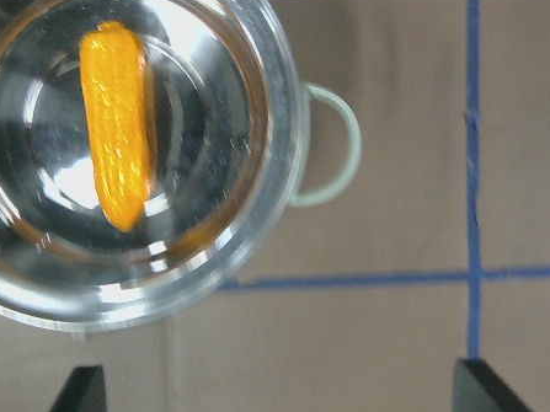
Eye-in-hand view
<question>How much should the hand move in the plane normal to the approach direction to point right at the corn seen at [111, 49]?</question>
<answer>left by 90 mm, then up by 115 mm</answer>
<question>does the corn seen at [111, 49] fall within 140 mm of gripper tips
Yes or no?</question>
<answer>no</answer>
